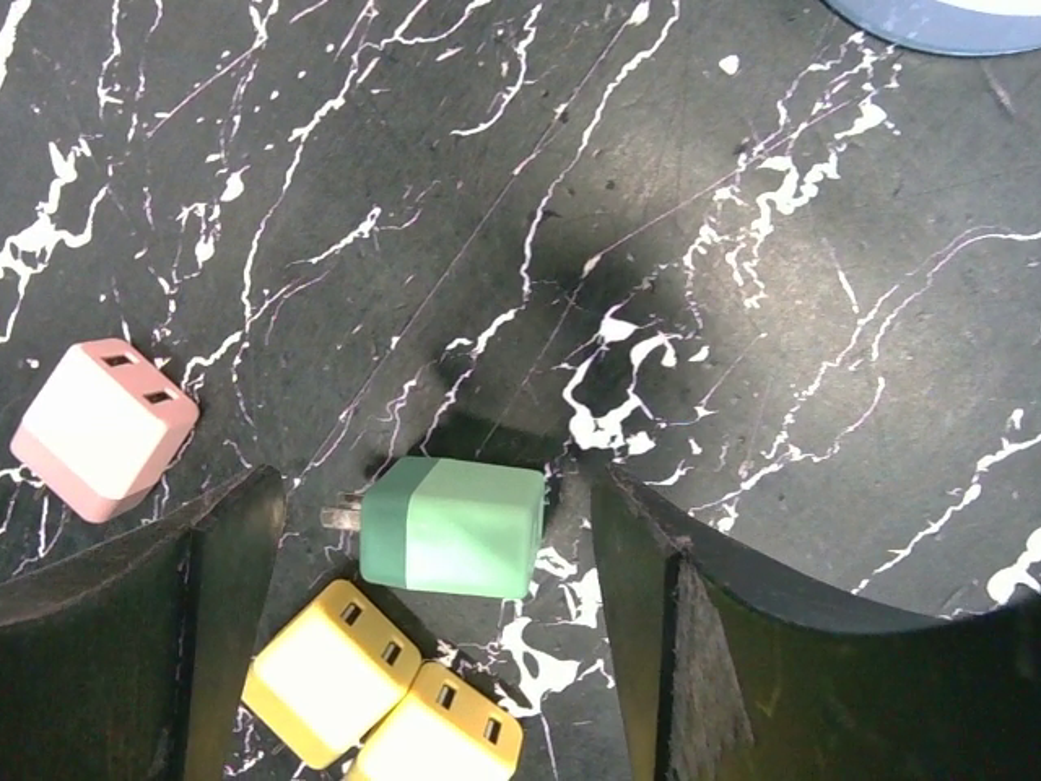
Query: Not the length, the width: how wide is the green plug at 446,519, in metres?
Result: 0.036 m
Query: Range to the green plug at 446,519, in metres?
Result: 0.180 m
